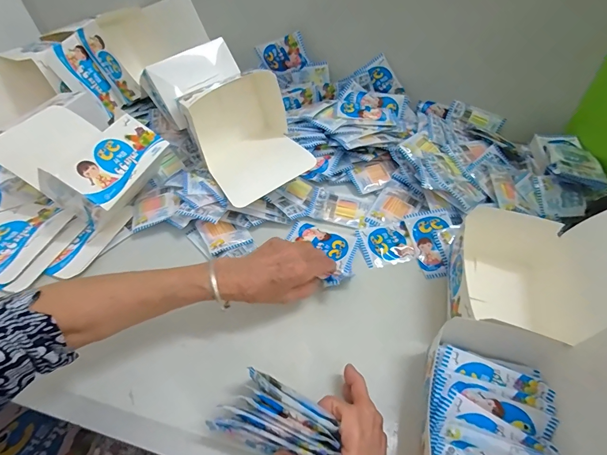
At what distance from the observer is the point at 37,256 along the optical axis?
48.4 centimetres

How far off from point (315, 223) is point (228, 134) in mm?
222

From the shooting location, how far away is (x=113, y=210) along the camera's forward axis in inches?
21.00

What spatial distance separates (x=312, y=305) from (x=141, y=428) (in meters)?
0.227

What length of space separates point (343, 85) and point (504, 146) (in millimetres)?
306

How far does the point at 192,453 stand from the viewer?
340 mm

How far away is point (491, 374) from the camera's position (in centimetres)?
33.5

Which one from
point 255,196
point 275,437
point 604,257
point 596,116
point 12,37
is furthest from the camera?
point 12,37

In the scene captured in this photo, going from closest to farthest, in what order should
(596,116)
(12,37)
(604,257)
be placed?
(604,257), (596,116), (12,37)

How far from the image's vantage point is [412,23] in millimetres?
648

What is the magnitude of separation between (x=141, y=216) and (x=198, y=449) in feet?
1.066

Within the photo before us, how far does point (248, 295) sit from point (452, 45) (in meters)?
0.649

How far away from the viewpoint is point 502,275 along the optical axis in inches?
17.23

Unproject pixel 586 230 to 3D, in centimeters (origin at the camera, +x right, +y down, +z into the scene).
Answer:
(30.7, 0.3, 36.8)

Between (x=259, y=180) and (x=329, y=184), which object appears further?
(x=329, y=184)

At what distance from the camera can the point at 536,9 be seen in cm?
63.5

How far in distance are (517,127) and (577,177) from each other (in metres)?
0.269

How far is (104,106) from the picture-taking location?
2.223 ft

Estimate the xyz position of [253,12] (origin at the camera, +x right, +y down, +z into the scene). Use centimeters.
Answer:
(-9.0, -38.7, 61.1)

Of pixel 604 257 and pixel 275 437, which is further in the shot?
pixel 604 257

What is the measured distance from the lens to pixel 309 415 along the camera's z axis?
0.310 metres

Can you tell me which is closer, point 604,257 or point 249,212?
point 604,257

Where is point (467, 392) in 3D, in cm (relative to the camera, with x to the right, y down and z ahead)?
(15.7, 15.8, 32.5)
